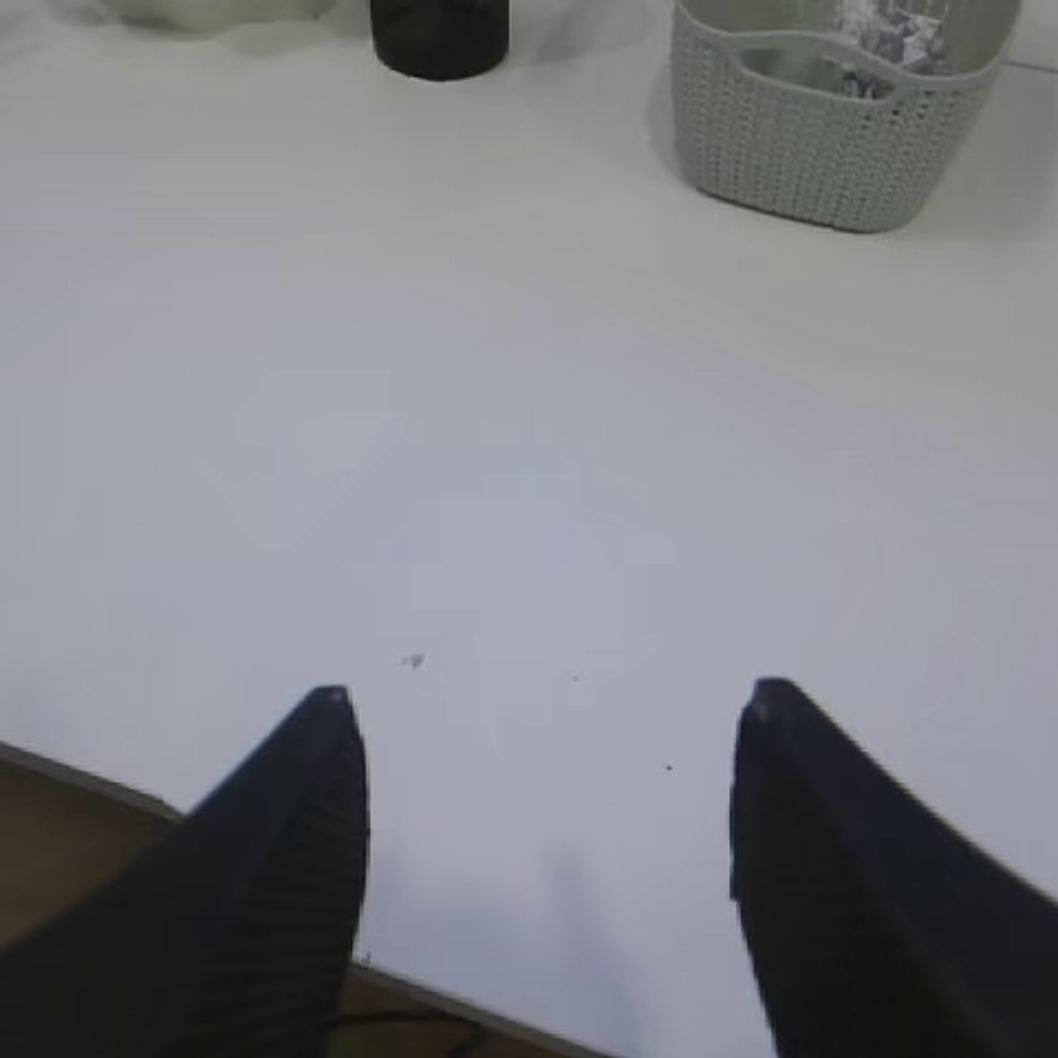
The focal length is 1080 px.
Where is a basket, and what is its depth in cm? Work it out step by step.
Pixel: (827, 131)
Endpoints: (673, 116), (977, 116)
Size in the image = 977 - 673 = 304 px
Real size ~ 14.1 cm
Distance from the camera = focal length * real size / size in the image = 1080 * 14.1 / 304 = 50.1 cm
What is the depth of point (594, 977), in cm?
31.6
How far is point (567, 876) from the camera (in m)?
0.334
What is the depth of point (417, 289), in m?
0.502
